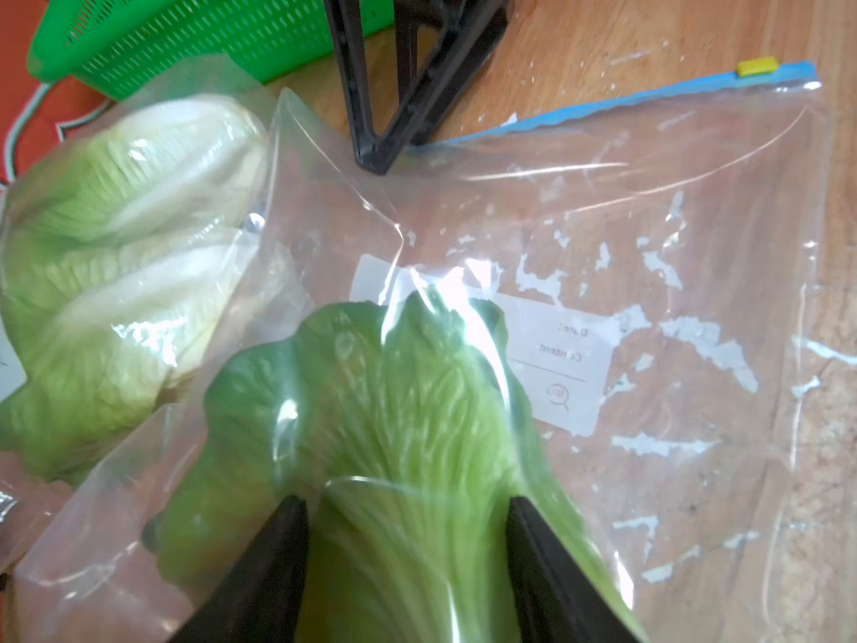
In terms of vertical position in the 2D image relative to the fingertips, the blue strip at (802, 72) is further up.
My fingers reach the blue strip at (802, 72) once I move 0.184 m right, 0.105 m up and 0.135 m forward.
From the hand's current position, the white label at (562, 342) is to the right.
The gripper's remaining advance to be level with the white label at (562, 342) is 0.082 m.
